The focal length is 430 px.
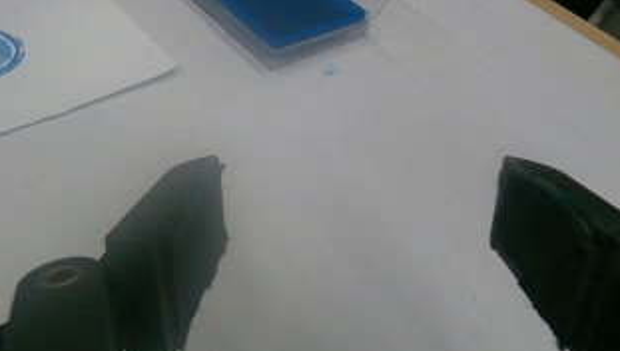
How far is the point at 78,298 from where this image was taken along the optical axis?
0.203 ft

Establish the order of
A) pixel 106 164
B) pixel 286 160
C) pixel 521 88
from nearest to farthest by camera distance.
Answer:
pixel 106 164, pixel 286 160, pixel 521 88

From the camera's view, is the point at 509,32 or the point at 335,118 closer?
the point at 335,118

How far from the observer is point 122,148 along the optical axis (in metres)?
0.195

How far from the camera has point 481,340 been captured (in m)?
0.173

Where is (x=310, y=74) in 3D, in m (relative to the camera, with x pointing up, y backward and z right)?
(0.060, -0.259, 0.000)

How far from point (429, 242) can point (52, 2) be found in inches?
9.61

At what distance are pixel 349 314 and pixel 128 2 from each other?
0.223 m

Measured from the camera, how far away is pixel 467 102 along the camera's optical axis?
0.279 meters

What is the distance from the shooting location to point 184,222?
75mm

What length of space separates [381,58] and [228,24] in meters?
0.102

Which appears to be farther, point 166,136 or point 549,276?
point 166,136

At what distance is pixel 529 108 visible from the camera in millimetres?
291

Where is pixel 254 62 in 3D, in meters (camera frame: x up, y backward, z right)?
(0.066, -0.255, -0.032)

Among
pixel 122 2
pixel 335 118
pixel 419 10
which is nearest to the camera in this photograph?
pixel 335 118

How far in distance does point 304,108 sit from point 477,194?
0.341ft

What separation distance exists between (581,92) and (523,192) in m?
0.294

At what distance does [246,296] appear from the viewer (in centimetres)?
16.4

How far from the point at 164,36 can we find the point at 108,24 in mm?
31

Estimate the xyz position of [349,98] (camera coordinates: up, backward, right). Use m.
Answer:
(0.045, -0.253, 0.024)

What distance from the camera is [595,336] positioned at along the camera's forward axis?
0.228ft

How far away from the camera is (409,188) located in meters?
0.218

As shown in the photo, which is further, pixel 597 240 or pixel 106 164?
pixel 106 164
